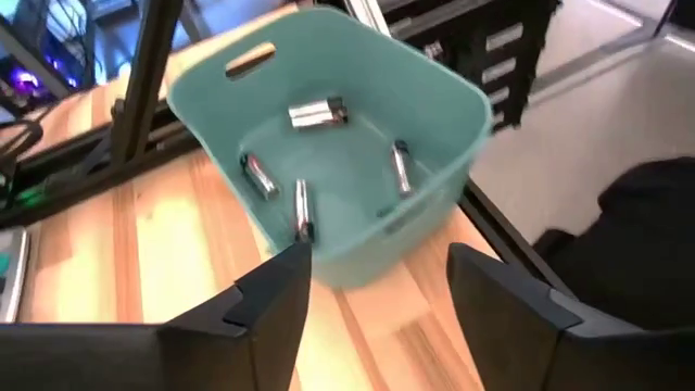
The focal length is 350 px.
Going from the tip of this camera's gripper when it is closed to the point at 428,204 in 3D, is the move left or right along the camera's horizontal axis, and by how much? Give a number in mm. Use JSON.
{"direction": "right", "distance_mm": 30}

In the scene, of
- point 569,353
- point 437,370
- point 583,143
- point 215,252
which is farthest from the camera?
point 583,143

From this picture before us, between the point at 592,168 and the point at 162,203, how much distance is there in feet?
3.96

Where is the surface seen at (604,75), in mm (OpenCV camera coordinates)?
(939, -458, 1289)

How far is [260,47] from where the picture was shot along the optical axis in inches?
11.38

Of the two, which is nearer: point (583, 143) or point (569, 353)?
point (569, 353)

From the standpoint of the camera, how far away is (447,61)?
365mm

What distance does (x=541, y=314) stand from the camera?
0.204 ft

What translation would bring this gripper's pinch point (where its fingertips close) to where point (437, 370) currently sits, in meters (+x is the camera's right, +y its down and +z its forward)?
(0.037, 0.075, 0.082)

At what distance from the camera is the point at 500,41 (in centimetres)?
37.4

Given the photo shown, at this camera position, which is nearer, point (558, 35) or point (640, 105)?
point (640, 105)

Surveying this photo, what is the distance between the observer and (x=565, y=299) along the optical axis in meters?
0.07

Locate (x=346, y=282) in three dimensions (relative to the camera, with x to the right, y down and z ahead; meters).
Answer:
(-0.003, 0.050, 0.211)

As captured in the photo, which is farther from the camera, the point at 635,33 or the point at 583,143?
the point at 635,33

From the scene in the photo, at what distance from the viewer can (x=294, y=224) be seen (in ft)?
0.84

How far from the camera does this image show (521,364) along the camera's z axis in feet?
0.22

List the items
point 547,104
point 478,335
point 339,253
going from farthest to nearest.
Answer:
point 547,104
point 339,253
point 478,335

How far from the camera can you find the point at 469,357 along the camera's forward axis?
19.2cm

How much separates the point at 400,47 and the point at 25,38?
1299 millimetres

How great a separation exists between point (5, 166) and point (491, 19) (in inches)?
18.82

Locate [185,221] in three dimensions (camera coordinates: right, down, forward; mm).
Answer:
(-135, 18, 284)

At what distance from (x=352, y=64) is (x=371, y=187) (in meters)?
0.10

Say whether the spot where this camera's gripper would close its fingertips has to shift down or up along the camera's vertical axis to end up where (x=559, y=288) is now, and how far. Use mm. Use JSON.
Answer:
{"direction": "down", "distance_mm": 32}

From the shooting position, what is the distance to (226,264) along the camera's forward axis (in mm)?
254

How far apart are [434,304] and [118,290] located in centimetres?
22.8

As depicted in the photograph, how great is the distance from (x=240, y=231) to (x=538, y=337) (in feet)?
0.78

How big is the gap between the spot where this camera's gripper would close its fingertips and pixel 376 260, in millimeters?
89
